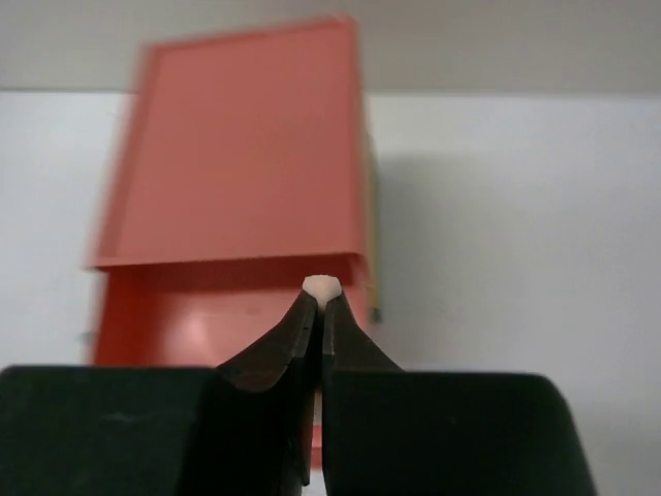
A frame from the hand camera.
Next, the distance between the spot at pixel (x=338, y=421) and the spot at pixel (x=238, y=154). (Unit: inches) A string stretched from the spot at pixel (x=338, y=421) to the spot at pixel (x=238, y=154) would measure 10.9 in.
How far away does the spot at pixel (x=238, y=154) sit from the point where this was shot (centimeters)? The spot at pixel (x=238, y=154) appears at a camera distance of 28.9 cm.
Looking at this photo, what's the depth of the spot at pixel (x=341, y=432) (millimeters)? The depth of the spot at pixel (x=341, y=432) is 31 mm.
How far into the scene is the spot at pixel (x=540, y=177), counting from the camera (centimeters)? The distance from the camera to the spot at pixel (x=540, y=177) is 47.9 cm.
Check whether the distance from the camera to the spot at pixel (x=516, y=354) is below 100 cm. Yes.
